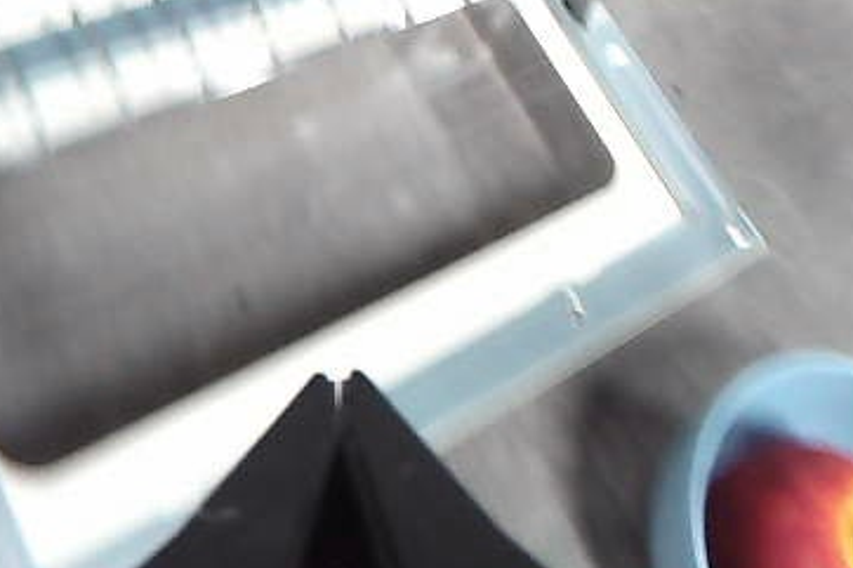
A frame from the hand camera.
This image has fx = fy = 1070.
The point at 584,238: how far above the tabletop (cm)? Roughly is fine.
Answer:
4
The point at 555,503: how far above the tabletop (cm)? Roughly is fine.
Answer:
0
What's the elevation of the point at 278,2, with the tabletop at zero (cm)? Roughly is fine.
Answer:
4
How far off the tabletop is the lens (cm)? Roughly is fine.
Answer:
33
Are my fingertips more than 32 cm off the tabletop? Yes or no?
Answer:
no
